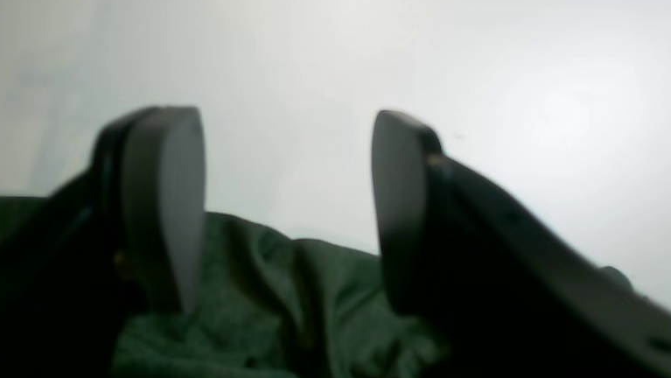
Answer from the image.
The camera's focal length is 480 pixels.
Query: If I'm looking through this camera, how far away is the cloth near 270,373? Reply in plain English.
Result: Relative to the camera, the cloth near 270,373 sits at a depth of 0.198 m.
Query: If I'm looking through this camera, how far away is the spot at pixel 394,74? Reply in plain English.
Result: Relative to the camera, the spot at pixel 394,74 sits at a depth of 0.239 m.
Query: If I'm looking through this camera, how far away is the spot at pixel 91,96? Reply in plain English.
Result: Relative to the camera, the spot at pixel 91,96 sits at a depth of 0.208 m.
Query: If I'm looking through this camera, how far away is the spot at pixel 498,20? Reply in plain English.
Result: Relative to the camera, the spot at pixel 498,20 sits at a depth of 0.257 m.
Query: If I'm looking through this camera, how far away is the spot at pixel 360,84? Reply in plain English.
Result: Relative to the camera, the spot at pixel 360,84 sits at a depth of 0.235 m.
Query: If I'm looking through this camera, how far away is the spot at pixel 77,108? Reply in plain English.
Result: Relative to the camera, the spot at pixel 77,108 sits at a depth of 0.205 m.
